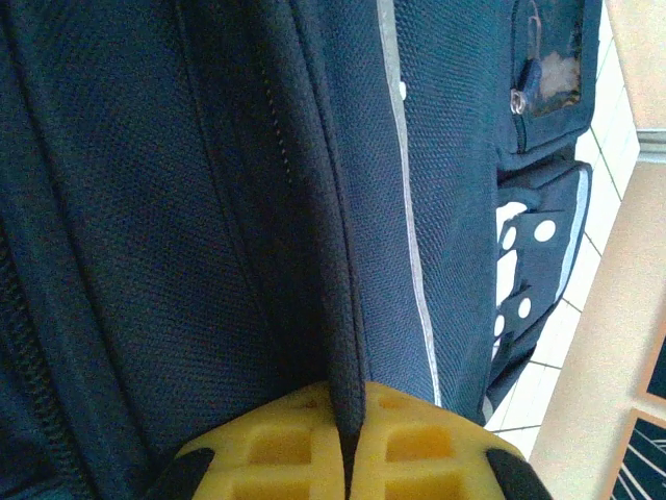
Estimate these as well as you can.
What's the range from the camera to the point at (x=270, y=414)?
2.9 in.
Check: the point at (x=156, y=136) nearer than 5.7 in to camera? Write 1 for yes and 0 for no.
1
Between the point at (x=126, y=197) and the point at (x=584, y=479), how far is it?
33.1 in.
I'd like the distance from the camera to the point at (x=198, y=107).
2.7 in.
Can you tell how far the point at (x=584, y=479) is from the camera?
26.3 in.
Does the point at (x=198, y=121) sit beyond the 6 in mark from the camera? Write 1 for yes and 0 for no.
0
